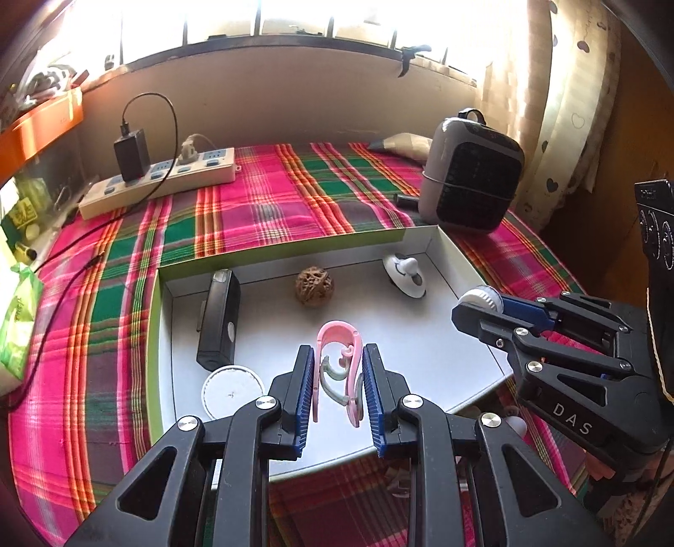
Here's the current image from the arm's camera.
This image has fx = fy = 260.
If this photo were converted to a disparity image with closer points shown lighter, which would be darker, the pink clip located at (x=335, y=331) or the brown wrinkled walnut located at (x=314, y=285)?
the brown wrinkled walnut
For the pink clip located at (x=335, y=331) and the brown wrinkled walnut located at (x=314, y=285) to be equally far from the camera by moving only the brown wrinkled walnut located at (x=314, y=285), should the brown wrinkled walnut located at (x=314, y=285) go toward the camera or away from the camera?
toward the camera
